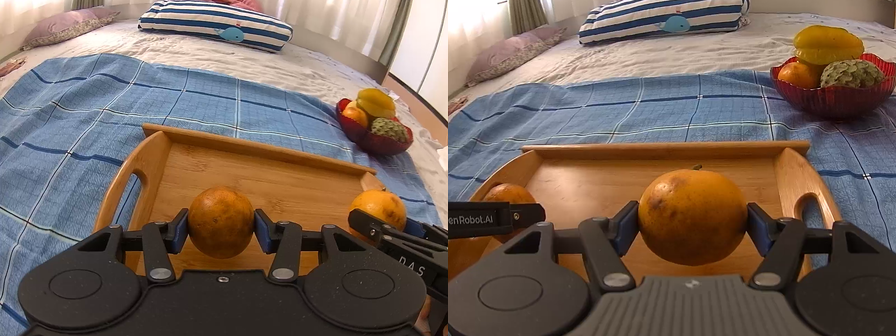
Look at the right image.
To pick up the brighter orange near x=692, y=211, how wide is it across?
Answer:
52 millimeters
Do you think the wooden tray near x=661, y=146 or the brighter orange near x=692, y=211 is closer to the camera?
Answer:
The brighter orange
